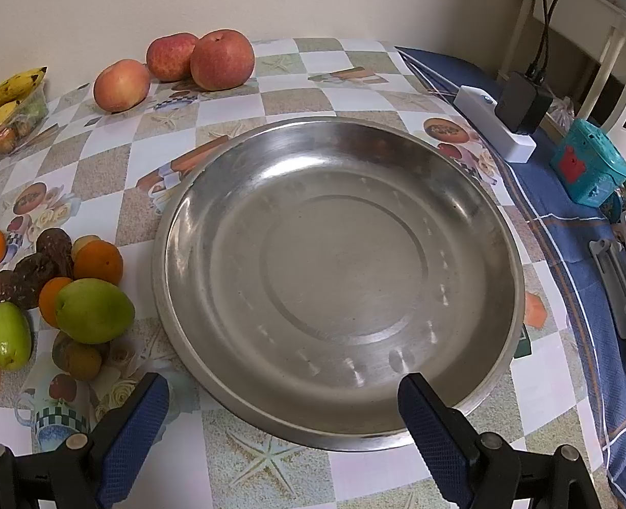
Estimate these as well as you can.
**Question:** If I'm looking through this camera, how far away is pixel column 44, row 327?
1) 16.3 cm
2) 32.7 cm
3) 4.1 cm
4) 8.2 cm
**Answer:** 1

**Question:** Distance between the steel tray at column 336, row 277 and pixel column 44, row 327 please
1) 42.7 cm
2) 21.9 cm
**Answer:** 2

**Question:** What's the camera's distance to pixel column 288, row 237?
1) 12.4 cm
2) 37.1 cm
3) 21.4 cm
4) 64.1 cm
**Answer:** 3

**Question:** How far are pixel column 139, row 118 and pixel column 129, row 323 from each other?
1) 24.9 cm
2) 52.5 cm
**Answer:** 1

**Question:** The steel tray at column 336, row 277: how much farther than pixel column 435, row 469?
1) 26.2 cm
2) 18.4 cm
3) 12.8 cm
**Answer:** 3

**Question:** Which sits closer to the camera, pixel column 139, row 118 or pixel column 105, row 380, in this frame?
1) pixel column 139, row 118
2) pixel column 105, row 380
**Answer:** 2

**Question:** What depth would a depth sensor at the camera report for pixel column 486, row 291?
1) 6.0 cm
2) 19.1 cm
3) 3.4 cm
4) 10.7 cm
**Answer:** 2

